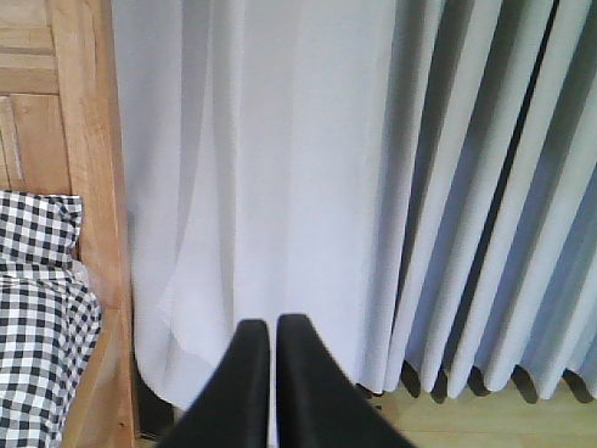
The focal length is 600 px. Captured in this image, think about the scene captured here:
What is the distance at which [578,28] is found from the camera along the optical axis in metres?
0.96

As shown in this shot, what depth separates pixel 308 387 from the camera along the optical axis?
0.298ft

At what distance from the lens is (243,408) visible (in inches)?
3.31

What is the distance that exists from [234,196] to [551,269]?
68.8 cm

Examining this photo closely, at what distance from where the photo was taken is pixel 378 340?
46.92 inches

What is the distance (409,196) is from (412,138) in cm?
11.4

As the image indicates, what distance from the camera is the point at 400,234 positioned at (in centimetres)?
113.0

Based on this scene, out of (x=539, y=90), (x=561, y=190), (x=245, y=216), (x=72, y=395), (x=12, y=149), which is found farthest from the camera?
(x=561, y=190)

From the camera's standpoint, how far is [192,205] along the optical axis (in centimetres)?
97.0

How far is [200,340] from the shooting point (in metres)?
1.02

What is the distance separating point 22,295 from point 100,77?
29.0 centimetres

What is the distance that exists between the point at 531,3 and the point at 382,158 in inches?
12.81

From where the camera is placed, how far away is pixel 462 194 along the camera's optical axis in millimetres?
1156

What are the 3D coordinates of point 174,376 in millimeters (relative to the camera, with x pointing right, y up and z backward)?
(-211, -259, -1024)

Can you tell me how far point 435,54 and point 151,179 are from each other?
509 mm

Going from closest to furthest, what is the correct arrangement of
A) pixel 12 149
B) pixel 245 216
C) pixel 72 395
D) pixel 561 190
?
pixel 72 395, pixel 12 149, pixel 245 216, pixel 561 190

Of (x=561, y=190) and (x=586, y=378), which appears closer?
(x=561, y=190)

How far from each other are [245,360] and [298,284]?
3.062 ft

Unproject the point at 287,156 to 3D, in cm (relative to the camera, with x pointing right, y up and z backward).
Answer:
(-1.7, 10.6, -93.9)

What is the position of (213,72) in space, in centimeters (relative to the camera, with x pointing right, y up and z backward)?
(-12.5, 22.2, -87.4)

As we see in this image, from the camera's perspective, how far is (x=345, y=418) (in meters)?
0.08

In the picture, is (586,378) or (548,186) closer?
(548,186)
